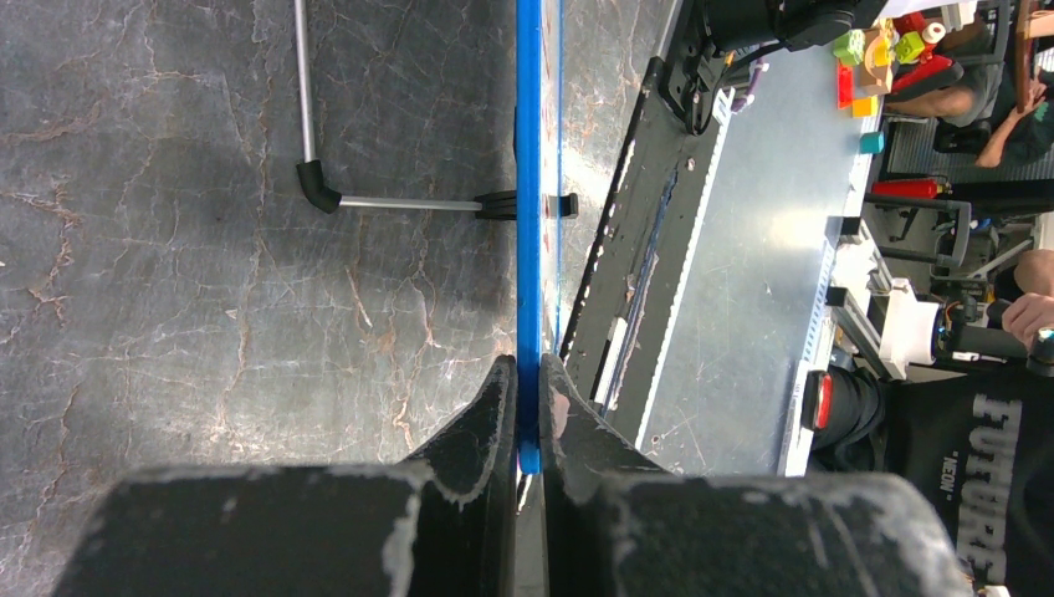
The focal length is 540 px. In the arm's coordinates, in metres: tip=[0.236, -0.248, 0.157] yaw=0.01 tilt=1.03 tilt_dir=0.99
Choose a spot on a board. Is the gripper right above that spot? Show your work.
Board: at (536, 83)
Where the gripper would land: (321, 320)
Offset right in the image ≈ -0.011 m (as if seen from straight overhead; perspective puts the point's pixel right of the landing spot)
Offset up in the image ≈ 0.071 m
Image right, in the arm's axes = (cos(yaw), sin(yaw)) = (cos(0.01), sin(0.01)) = (1.000, 0.010)
Image up, in the arm's axes = (-sin(yaw), cos(yaw)) = (-0.010, 1.000)
Move = offset right × image right + offset up × image up = -0.011 × (1.000, 0.010) + 0.071 × (-0.010, 1.000) = (-0.012, 0.071) m
Goal = tip + move = (0.236, -0.248) + (-0.012, 0.071) = (0.224, -0.177) m
Length of the move = √((-0.012)² + 0.071²) = 0.072 m
Lined up (within 0.02 m)? 0.072 ≥ 0.02, so no
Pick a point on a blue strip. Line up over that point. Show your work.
Blue strip: at (532, 326)
Where the gripper would land: (321, 320)
Offset right in the image ≈ -0.010 m (as if seen from straight overhead; perspective puts the point's pixel right of the landing spot)
Offset up in the image ≈ 0.014 m
Image right, in the arm's axes = (cos(yaw), sin(yaw)) = (cos(0.01), sin(0.01)) = (1.000, 0.010)
Image up, in the arm's axes = (-sin(yaw), cos(yaw)) = (-0.010, 1.000)
Move = offset right × image right + offset up × image up = -0.010 × (1.000, 0.010) + 0.014 × (-0.010, 1.000) = (-0.010, 0.014) m
Goal = tip + move = (0.236, -0.248) + (-0.010, 0.014) = (0.226, -0.234) m
Length of the move = √((-0.010)² + 0.014²) = 0.017 m
Lined up before moving (within 0.02 m)? 0.017 < 0.02, so yes
